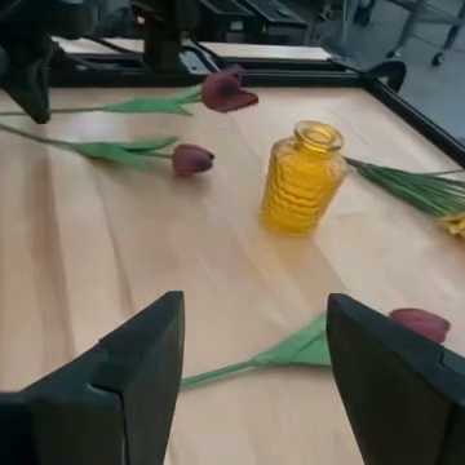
### Should the camera swing left or right to carry the leaf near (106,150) away from the centre of the view?
right

### If the leaf were pushed directly away from the centre of the photo, which way would it move in the image, right or left?
left

### If we cropped this photo down to only its left half, would the yellow vase still be in it?
no

### If someone blew on the yellow vase from the side facing away from the middle of the photo, which way would it drift in the image, right or left?
left

